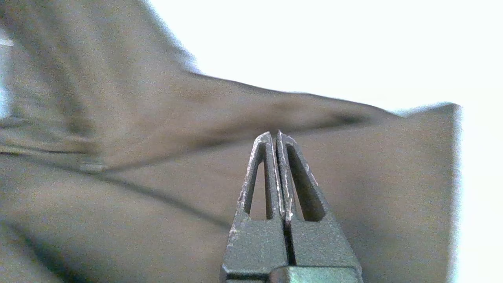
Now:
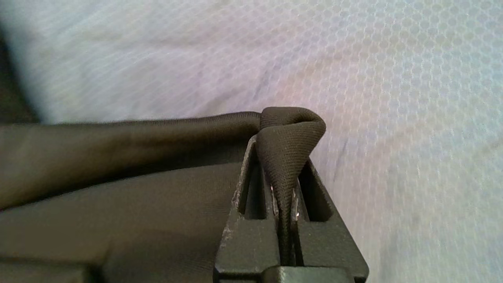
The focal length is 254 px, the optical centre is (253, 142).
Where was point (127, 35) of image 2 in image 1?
out of view
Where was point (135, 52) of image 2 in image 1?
out of view
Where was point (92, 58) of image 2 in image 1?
out of view
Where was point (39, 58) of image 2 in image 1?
out of view
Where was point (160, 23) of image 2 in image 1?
out of view
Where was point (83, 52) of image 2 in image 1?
out of view
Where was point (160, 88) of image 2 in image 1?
out of view
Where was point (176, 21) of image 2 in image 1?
out of view
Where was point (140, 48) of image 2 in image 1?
out of view
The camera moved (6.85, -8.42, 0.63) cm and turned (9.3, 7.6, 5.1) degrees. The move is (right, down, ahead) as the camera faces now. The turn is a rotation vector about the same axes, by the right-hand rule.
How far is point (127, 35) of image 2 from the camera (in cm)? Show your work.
In image 1: out of view, so can't triangulate
Depth ≈ 23.9 cm
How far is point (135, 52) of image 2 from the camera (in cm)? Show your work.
In image 1: out of view, so can't triangulate
Depth ≈ 23.7 cm
